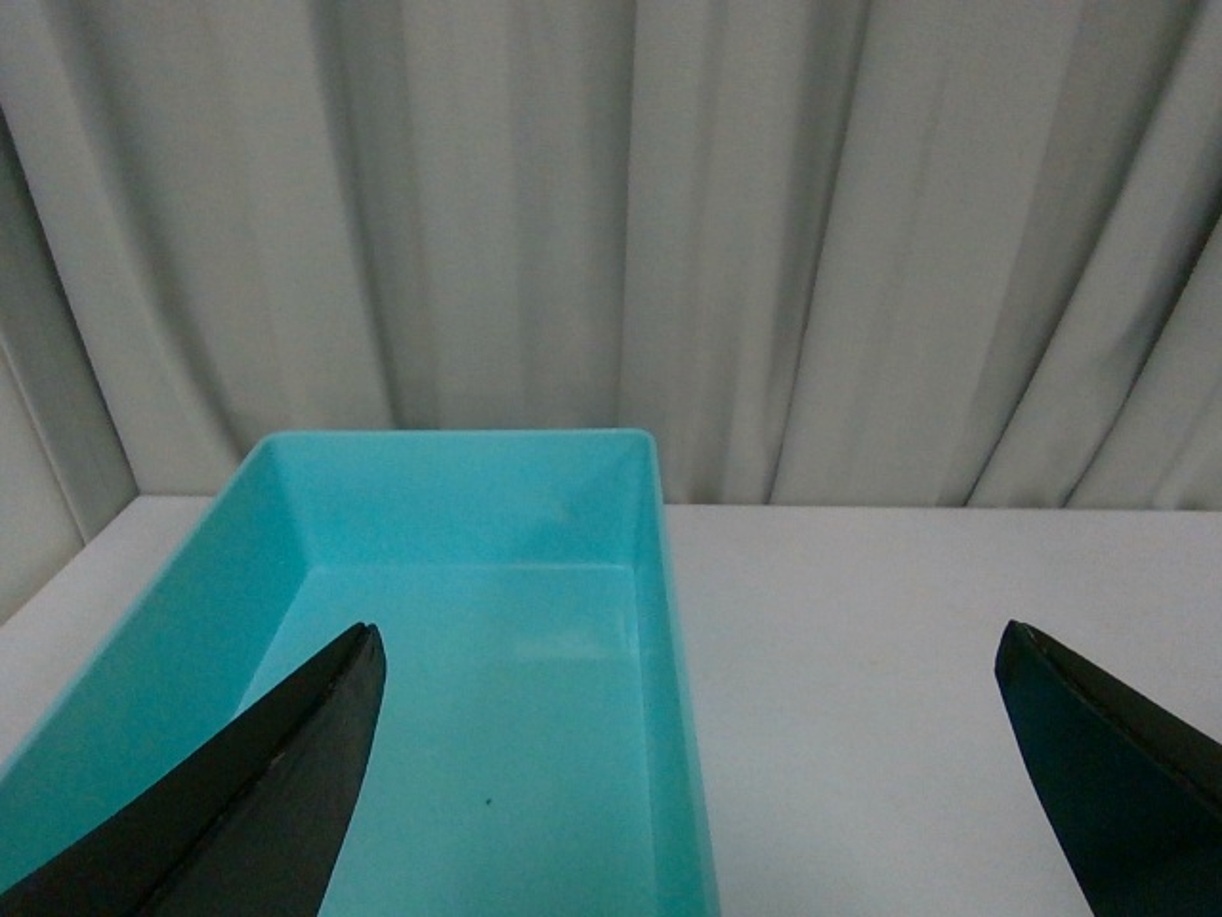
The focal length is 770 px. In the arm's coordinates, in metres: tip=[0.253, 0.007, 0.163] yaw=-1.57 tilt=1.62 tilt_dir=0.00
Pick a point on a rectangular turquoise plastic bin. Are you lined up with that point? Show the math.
Rectangular turquoise plastic bin: pixel (531, 782)
Where the gripper would land if it went straight down: below the picture
Error right in the picture ≈ -0.042 m
Error up in the picture ≈ 0.185 m
Picture right, in the arm's axes = (cos(yaw), sin(yaw)) = (cos(-1.57), sin(-1.57)) = (0.001, -1.000)
Picture up, in the arm's axes = (-sin(yaw), cos(yaw)) = (1.000, 0.001)
Move = error right · picture right + error up · picture up = -0.042 · (0.001, -1.000) + 0.185 · (1.000, 0.001) = (0.185, 0.042) m
New position = tip + move = (0.253, 0.007) + (0.185, 0.042) = (0.438, 0.049) m
Distance to move = √(0.185² + 0.042²) = 0.190 m
Lined up (within 0.02 m)? 0.190 ≥ 0.02, so no
